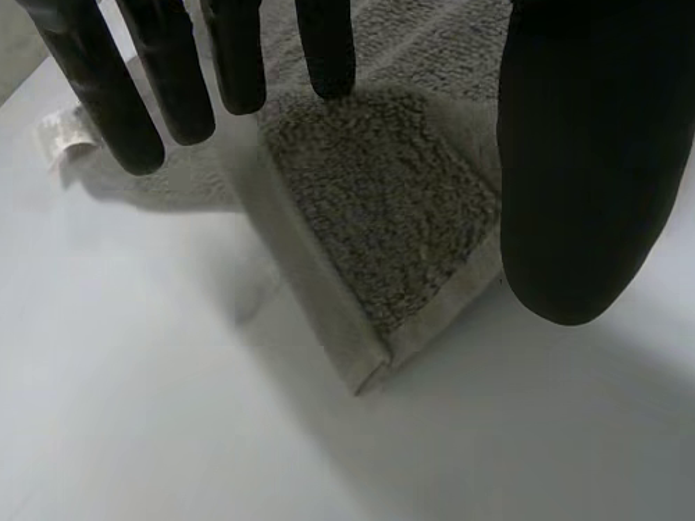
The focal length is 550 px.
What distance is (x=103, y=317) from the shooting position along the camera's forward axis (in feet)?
0.823

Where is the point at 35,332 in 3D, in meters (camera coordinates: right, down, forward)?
(-0.164, 0.038, 0.280)

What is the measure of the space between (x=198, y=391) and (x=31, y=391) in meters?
0.111

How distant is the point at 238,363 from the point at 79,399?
8.3cm

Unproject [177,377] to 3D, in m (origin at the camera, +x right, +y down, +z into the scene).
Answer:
(-0.065, 0.044, 0.206)

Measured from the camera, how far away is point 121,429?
205 millimetres

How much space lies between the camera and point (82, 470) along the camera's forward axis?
0.675 feet

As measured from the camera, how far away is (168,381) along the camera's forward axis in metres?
0.207

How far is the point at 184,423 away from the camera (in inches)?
7.63

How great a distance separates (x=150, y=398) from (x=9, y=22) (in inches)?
22.51

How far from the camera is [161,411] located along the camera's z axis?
0.200 m

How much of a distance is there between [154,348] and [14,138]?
0.403 m

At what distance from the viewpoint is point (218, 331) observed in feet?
0.684

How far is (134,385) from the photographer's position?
21.5 centimetres

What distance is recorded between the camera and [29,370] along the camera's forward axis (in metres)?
0.264

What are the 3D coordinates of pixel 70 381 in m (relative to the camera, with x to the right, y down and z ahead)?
(-0.124, 0.054, 0.239)
